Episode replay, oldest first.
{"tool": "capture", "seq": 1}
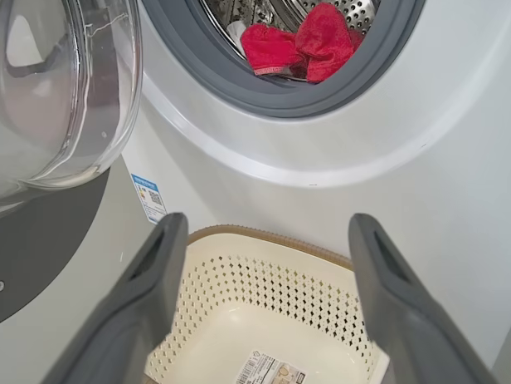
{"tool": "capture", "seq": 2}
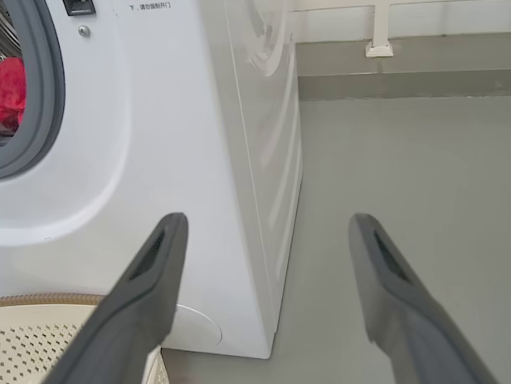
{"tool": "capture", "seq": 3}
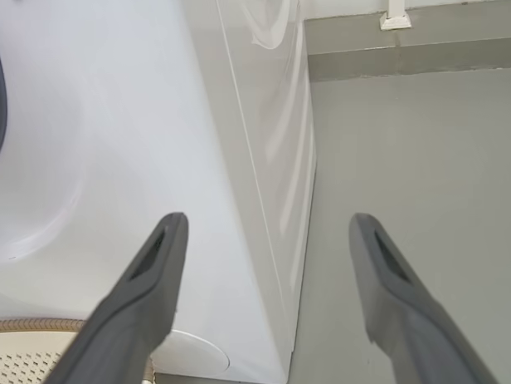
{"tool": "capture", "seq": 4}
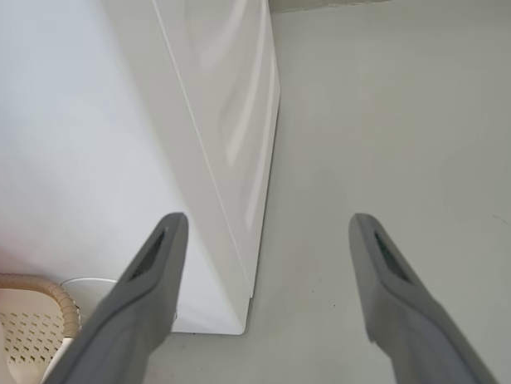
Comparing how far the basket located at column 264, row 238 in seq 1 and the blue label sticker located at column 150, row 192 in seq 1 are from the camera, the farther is the blue label sticker.
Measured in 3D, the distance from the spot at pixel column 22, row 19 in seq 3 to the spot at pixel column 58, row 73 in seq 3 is 0.034 m.
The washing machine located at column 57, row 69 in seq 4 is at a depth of 0.195 m.
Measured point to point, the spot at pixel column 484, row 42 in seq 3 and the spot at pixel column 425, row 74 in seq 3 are 0.140 m apart.
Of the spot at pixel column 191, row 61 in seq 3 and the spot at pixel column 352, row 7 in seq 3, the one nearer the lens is the spot at pixel column 191, row 61 in seq 3.
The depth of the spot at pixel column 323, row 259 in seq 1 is 0.507 m.
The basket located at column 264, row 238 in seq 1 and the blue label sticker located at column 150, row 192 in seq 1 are 0.256 m apart.
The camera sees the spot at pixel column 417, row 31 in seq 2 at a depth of 1.242 m.
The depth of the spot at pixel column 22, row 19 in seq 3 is 0.229 m.
